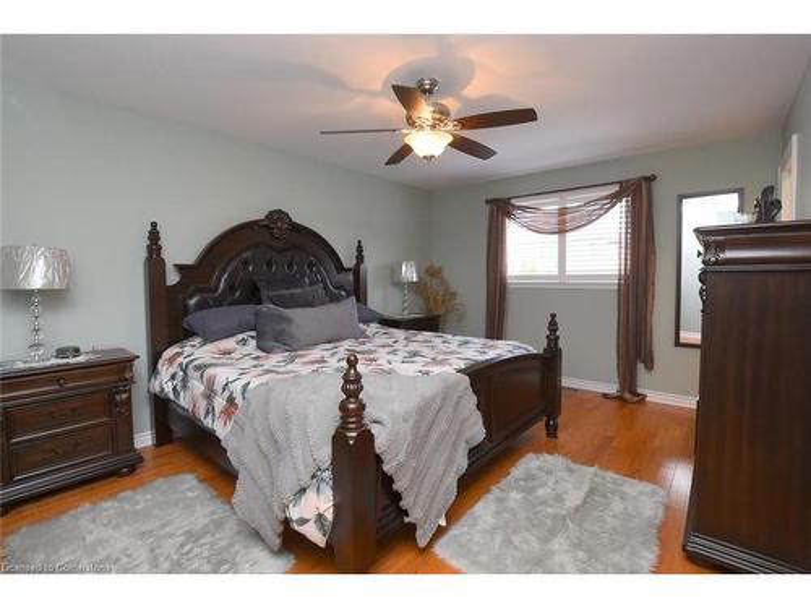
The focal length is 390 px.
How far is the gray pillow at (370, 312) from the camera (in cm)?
391.3
